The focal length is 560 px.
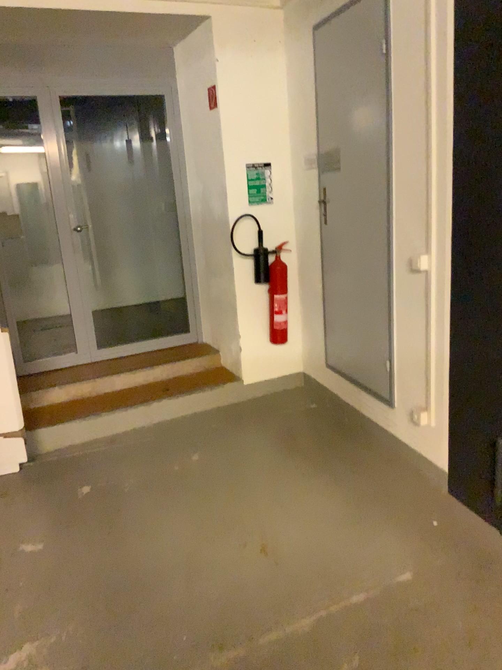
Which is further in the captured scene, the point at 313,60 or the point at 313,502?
the point at 313,60

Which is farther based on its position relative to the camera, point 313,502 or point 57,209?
point 57,209

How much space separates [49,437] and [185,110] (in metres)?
2.59

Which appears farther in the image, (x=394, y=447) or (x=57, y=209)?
(x=57, y=209)

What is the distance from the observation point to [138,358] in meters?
4.47

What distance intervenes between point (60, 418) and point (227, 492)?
1363 millimetres

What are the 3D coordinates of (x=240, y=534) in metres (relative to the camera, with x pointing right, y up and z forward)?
(-0.04, -0.96, 2.61)

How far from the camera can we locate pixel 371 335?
322 cm

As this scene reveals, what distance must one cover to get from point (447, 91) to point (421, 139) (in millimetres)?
244

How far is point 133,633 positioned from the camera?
6.73ft

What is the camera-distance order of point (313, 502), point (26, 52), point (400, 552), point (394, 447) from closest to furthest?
point (400, 552)
point (313, 502)
point (394, 447)
point (26, 52)

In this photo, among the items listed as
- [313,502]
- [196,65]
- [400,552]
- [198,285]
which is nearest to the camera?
[400,552]

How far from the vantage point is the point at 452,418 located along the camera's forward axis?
2.67 m

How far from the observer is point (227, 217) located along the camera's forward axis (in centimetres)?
389

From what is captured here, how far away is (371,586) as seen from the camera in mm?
2217

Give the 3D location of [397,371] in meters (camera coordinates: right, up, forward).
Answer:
(0.79, -0.24, 3.01)

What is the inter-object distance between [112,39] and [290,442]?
2.91m

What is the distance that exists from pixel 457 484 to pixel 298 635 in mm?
1106

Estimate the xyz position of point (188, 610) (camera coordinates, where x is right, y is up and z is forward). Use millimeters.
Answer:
(-237, -1084, 2150)

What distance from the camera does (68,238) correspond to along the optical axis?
4156 millimetres

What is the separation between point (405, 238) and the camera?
2773 mm

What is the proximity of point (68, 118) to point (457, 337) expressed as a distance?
123 inches

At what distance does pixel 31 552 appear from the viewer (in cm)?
258
